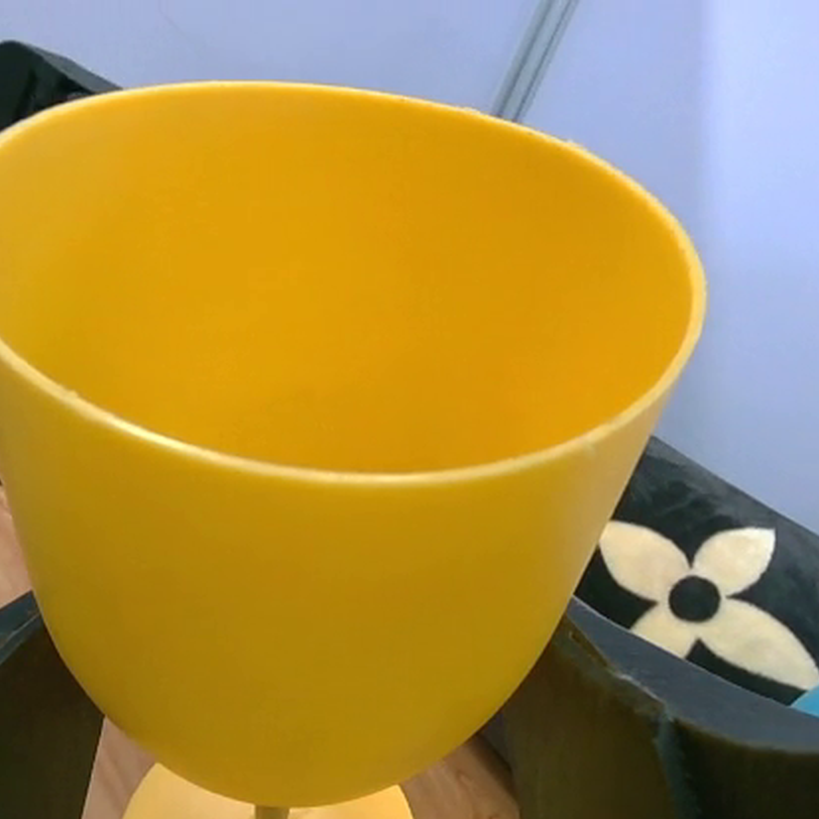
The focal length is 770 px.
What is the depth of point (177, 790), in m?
0.181
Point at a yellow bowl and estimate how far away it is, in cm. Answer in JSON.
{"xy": [326, 355], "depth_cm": 13.3}
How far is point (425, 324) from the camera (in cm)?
12.7
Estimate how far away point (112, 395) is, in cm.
11.7
